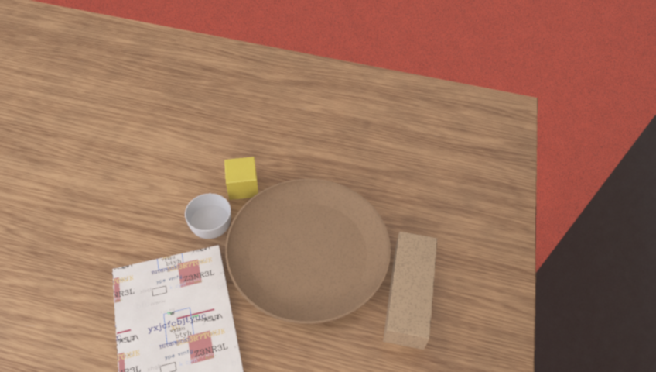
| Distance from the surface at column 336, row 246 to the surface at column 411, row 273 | 5in |
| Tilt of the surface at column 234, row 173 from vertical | 90° |
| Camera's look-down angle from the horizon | 54° |
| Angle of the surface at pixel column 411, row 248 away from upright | 90° |
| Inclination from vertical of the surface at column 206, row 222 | 90° |
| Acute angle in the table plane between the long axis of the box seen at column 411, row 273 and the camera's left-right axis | 79° |
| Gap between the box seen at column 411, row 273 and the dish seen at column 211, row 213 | 9in |
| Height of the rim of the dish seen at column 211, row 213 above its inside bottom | 1in |
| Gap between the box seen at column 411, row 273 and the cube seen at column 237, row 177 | 8in |
